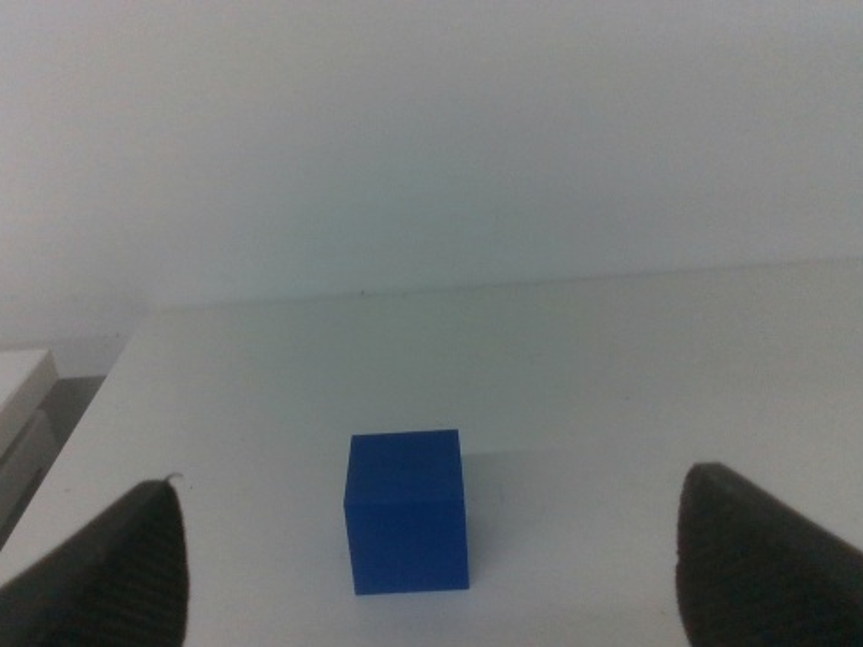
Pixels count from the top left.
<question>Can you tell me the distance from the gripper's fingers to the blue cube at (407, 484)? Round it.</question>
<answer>The straight-line distance between the gripper tips and the blue cube at (407, 484) is 9 in.</answer>
